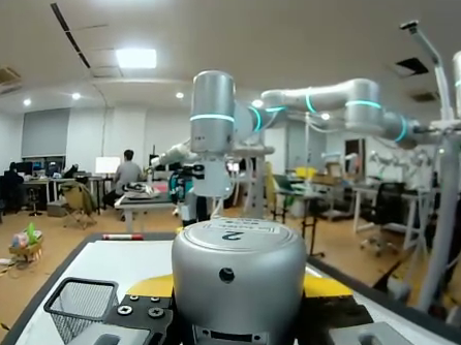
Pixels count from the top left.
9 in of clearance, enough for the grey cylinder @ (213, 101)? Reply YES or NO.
YES
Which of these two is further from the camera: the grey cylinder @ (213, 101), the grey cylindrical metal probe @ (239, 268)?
the grey cylinder
